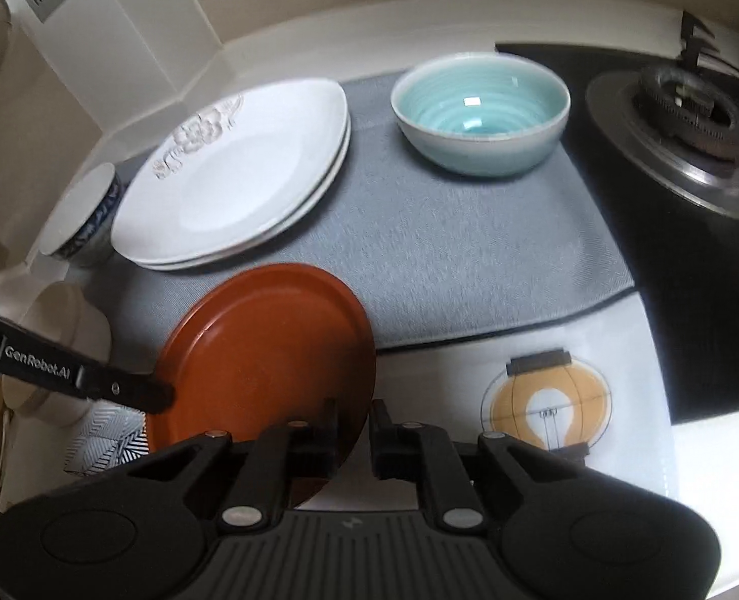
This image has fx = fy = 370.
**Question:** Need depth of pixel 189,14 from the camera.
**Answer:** 14.7 inches

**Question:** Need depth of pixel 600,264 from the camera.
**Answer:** 7.6 inches

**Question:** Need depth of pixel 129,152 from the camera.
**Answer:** 16.7 inches

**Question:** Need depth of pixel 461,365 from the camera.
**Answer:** 7.2 inches

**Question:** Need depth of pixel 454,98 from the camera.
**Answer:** 10.5 inches

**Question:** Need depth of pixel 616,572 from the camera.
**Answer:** 1.4 inches

